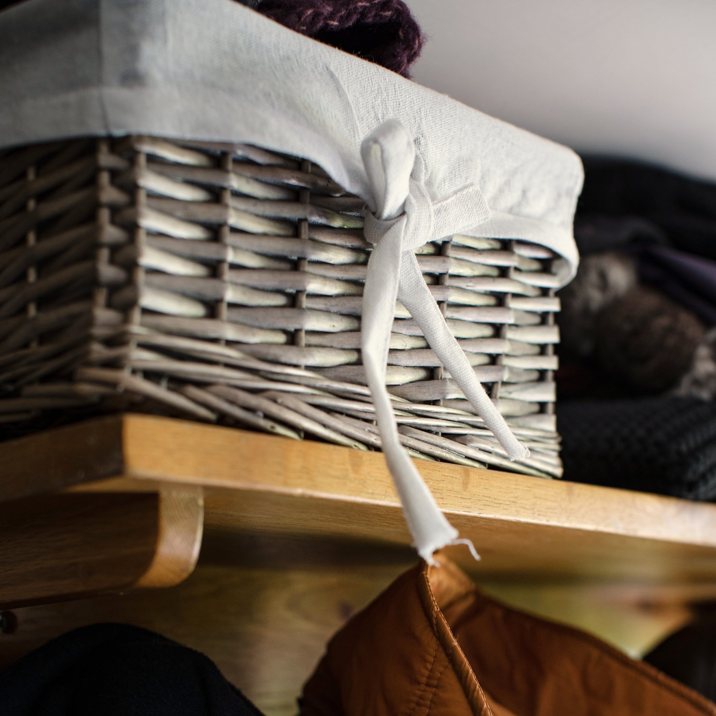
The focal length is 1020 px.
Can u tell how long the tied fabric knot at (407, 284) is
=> 180 millimetres.
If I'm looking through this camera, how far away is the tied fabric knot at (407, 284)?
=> 429 millimetres.
